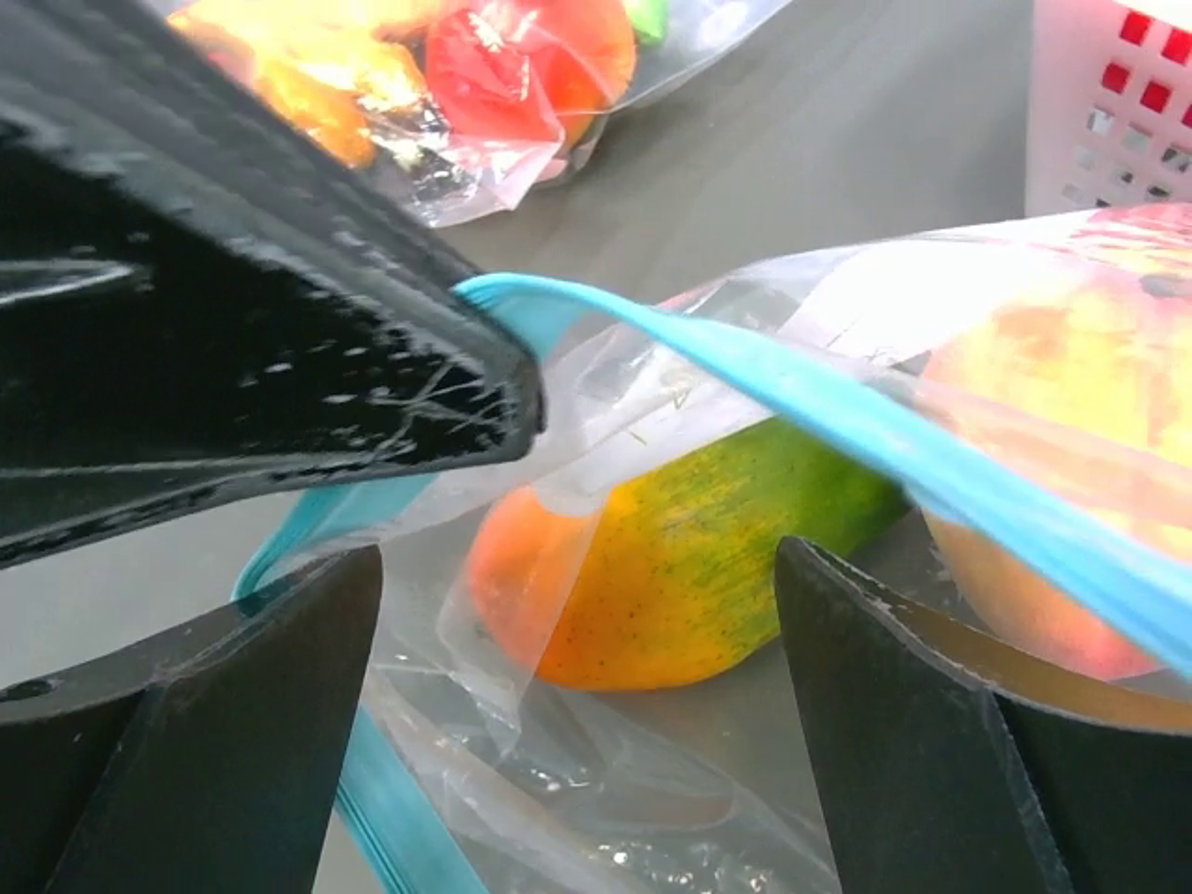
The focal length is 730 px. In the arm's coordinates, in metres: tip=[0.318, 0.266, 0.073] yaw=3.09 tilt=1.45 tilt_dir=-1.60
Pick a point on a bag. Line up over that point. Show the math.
Bag: at (460, 103)
Where the gripper would land: (609, 646)
Gap right in the picture ≈ -0.043 m
Gap up in the picture ≈ 0.168 m
Picture right, in the arm's axes = (cos(yaw), sin(yaw)) = (cos(3.09), sin(3.09)) = (-0.999, 0.052)
Picture up, in the arm's axes = (-sin(yaw), cos(yaw)) = (-0.052, -0.999)
Move = gap right * picture right + gap up * picture up = -0.043 * (-0.999, 0.052) + 0.168 * (-0.052, -0.999) = (0.034, -0.170) m
Goal = tip + move = (0.318, 0.266) + (0.034, -0.170) = (0.352, 0.096) m
Length of the move = sqrt(0.034^2 + (-0.170)^2) = 0.173 m
Lined up before the move (within 0.02 m)? 0.173 >= 0.02, so no
